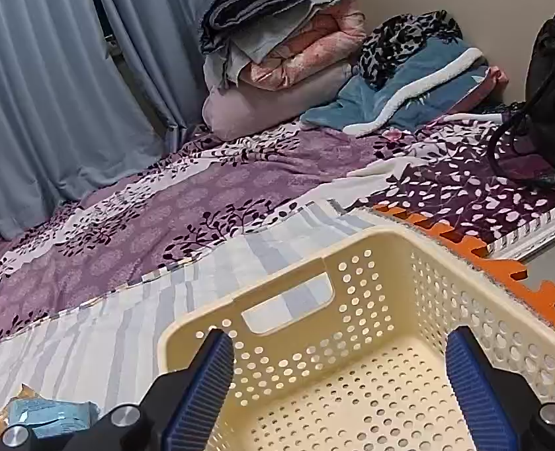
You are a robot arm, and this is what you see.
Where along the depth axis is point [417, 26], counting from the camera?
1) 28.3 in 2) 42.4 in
2)
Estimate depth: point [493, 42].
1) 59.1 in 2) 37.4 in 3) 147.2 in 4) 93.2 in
2)
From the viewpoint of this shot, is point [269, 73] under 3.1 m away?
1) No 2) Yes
2)
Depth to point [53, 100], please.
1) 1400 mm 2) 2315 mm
1)
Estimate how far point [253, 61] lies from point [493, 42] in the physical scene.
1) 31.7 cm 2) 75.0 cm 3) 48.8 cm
2)
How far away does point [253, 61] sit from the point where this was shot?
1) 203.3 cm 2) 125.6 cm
2)
